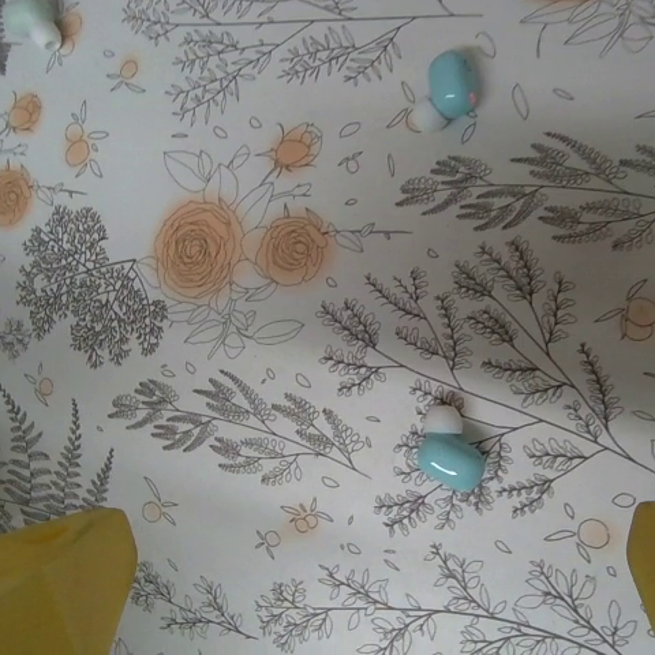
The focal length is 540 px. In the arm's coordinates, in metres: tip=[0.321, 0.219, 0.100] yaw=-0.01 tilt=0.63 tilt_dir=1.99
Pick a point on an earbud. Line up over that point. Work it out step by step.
Earbud: pixel (449, 457)
Where the gripper would land: (449, 471)
Error right in the image ~ 0.001 m
Error up in the image ~ 0.004 m
Image right, in the arm's axes = (cos(yaw), sin(yaw)) = (cos(-0.01), sin(-0.01)) = (1.000, -0.010)
Image up, in the arm's axes = (-sin(yaw), cos(yaw)) = (0.010, 1.000)
Move = error right * image right + error up * image up = 0.001 * (1.000, -0.010) + 0.004 * (0.010, 1.000) = (0.001, 0.004) m
Target = tip + move = (0.321, 0.219) + (0.001, 0.004) = (0.322, 0.223) m
Length of the move = sqrt(0.001**2 + 0.004**2) = 0.004 m
Lined up already (within 0.02 m)? 0.004 < 0.02, so yes
